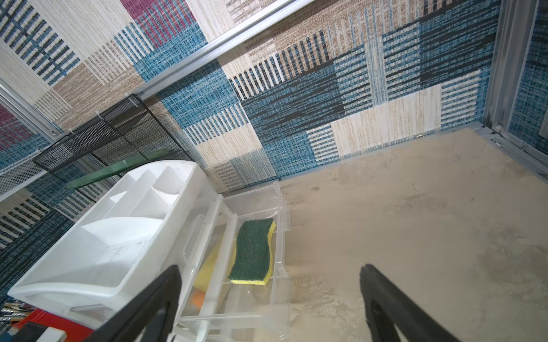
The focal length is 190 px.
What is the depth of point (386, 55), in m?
0.43
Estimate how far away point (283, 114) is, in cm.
54.1
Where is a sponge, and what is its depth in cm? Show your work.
Position in the image: (252, 268)
Edges: (249, 283), (253, 220)
Size in the image = √((253 − 249)² + (283 − 220)²) = 63 px
True size ≈ 11.0 cm
Depth = focal length × true size / size in the image = 190 × 11.0 / 63 = 33.2 cm
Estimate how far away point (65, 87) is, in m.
0.55
